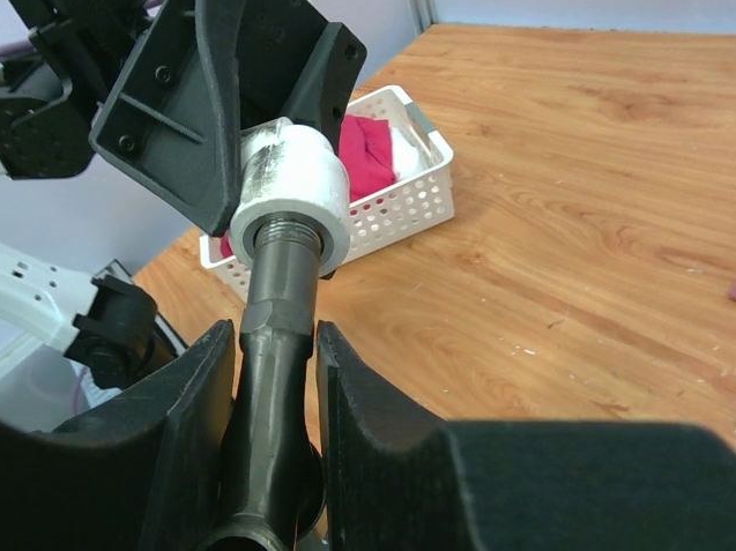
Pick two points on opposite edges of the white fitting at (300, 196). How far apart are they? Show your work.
Actual span ≈ 3.3 cm
Endpoints: (243, 189), (348, 202)
Span in pixels = sqrt((348 - 243)^2 + (202 - 189)^2) = 106 px
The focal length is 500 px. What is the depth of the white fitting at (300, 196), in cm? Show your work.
Distance from the camera = focal length * actual span / span in pixels = 500 * 3.3 / 106 = 15.6 cm
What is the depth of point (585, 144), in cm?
55.7
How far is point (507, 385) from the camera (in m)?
0.411
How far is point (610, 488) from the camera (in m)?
0.031
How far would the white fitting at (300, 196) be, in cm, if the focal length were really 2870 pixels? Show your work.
Distance from the camera = focal length * actual span / span in pixels = 2870 * 3.3 / 106 = 89.3 cm
